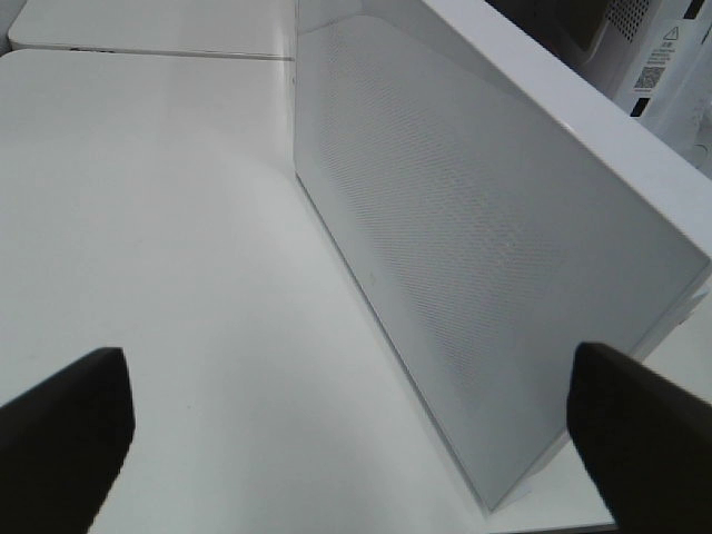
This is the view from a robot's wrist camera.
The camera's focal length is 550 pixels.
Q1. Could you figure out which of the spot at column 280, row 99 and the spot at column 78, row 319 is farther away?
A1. It would be the spot at column 280, row 99.

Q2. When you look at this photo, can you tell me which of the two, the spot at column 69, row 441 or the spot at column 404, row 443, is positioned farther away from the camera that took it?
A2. The spot at column 404, row 443, it's more distant.

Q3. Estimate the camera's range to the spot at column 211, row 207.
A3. About 48.8 cm.

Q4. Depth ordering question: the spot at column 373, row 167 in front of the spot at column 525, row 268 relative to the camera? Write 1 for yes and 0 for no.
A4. 0

